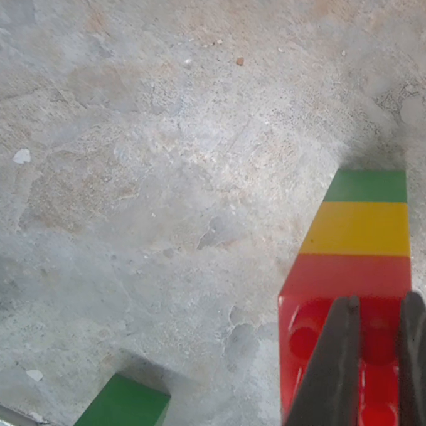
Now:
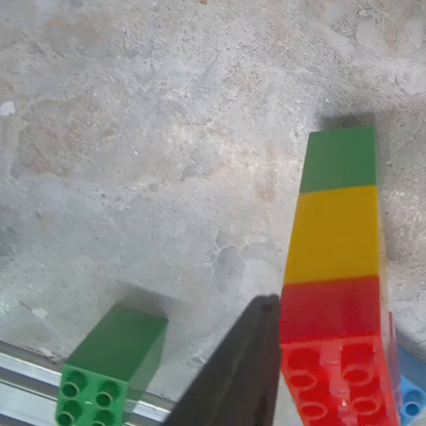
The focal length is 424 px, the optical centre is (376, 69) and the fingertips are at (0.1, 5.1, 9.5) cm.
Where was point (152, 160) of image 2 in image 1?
[170, 224]
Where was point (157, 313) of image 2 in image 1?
[160, 388]
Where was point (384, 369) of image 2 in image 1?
out of view
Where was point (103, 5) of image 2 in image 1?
[133, 58]
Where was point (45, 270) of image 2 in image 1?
[45, 330]
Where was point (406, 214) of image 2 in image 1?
out of view
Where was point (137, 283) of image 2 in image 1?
[142, 353]
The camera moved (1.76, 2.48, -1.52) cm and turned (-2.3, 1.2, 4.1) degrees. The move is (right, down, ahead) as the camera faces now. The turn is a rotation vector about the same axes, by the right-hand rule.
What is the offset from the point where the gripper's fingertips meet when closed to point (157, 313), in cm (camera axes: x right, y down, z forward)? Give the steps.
Same point in image 1: (160, 388)
Lens distortion: small
With the camera's turn undone = (160, 388) rotated by (2.3, -1.2, -4.1) degrees = (178, 380)
Parallax in y = 380 − 313 = 67 px
Pixels from centre = 380 − 69 = 311 px
Depth = (focal length × move down − pixels from centre × move ahead) / parallax = (424 × 2.48 − 311 × (-1.52)) / 67 = (1051.52 − (-472.72)) / 67 = 1524.24 / 67 = 22.7 cm
Right of the camera ≈ -11.7 cm
Down from the camera ≈ 12.1 cm
Offset = (right, down, depth) − fingertips = (-11.7, 12.1, 22.7) − (0.1, 5.1, 9.5) = (-11.8, 7.0, 13.2) cm
Between the fingers? no
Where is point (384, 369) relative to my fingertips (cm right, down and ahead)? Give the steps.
Same point in image 1: out of view, so can't triangulate
Depth by eye ≈ 13.6 cm
Right of the camera ≈ 0.3 cm
Down from the camera ≈ 8.9 cm
Offset = (right, down, depth) − fingertips = (0.3, 8.9, 13.6) − (0.1, 5.1, 9.5) = (0.2, 3.8, 4.1) cm
Between the fingers? no
